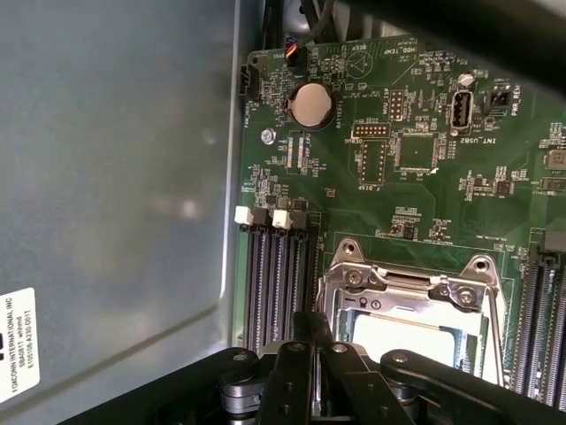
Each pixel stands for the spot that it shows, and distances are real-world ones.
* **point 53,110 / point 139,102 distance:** 3.3 centimeters
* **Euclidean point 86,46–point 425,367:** 13.9 centimeters
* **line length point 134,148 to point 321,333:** 9.7 centimeters
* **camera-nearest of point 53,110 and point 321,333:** Point 53,110
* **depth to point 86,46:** 10.4 centimeters
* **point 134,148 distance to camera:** 12.7 centimeters
